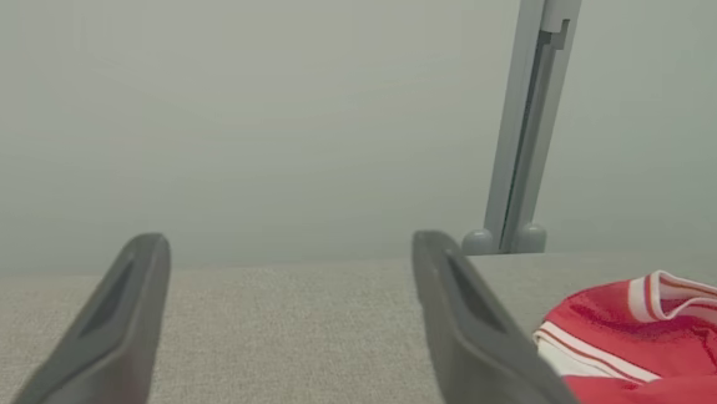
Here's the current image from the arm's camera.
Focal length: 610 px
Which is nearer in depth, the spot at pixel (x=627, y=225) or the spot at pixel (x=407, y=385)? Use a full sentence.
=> The nearer to the camera, of the spot at pixel (x=627, y=225) and the spot at pixel (x=407, y=385), is the spot at pixel (x=407, y=385).
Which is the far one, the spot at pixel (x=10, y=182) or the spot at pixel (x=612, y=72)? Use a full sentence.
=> Depth comparison of the spot at pixel (x=10, y=182) and the spot at pixel (x=612, y=72): the farther is the spot at pixel (x=612, y=72).
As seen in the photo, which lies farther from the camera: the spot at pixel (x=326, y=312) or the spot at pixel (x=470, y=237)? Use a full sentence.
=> Between the spot at pixel (x=326, y=312) and the spot at pixel (x=470, y=237), the greater distance from the camera belongs to the spot at pixel (x=470, y=237).
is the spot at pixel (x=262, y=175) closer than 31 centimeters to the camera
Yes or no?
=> no
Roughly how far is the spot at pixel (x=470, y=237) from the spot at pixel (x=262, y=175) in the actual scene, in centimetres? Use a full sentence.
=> Going straight from the spot at pixel (x=470, y=237) to the spot at pixel (x=262, y=175) covers 28.3 centimeters.
